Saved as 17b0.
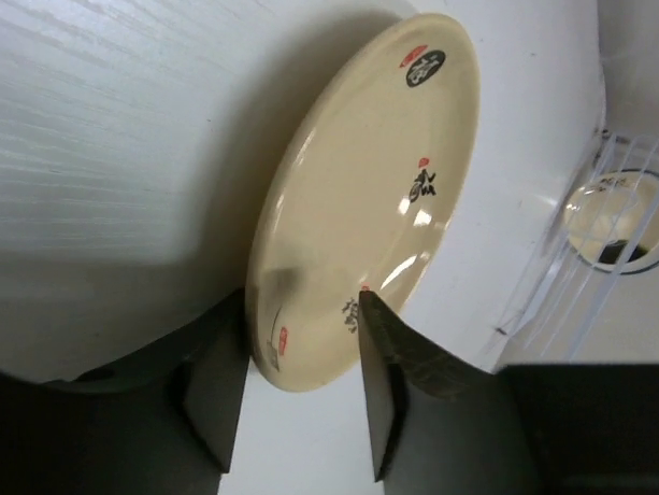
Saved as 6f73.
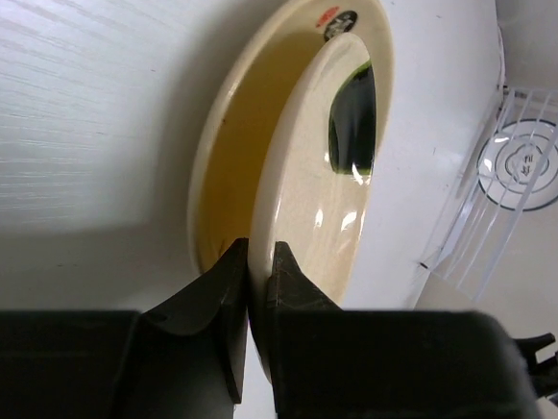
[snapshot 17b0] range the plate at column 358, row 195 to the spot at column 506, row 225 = 32 centimetres
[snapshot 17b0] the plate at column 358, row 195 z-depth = 18 centimetres
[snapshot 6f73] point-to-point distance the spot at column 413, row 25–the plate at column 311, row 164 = 15 centimetres
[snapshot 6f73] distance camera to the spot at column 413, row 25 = 25 centimetres
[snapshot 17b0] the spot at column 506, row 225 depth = 44 centimetres
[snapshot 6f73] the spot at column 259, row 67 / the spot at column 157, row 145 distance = 5 centimetres
